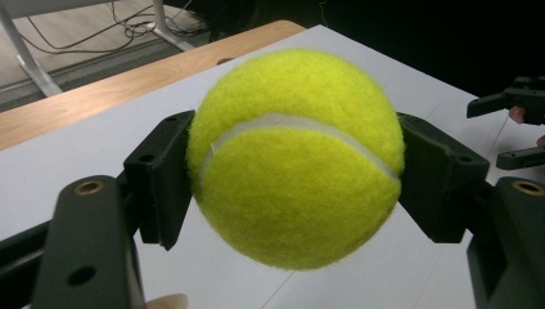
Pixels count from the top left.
How far from the camera would you say the bright yellow tennis ball near x=296, y=157 is (millimetres)?
55mm or so.

Distance of the white table near x=82, y=148 from the lens (millimetres)?
308mm.

Can you measure the bright yellow tennis ball near x=296, y=157 to the white table near x=82, y=148 (millimetres)?
I get 333mm.

Let me know whether the spot at x=198, y=44 is farther from the camera than 1300mm.
Yes

I'm checking: the spot at x=429, y=143 further than 42mm from the camera?
Yes

Find the distance between the spot at x=246, y=265 and the spot at x=37, y=39. [millimetres]
roughly 2263mm

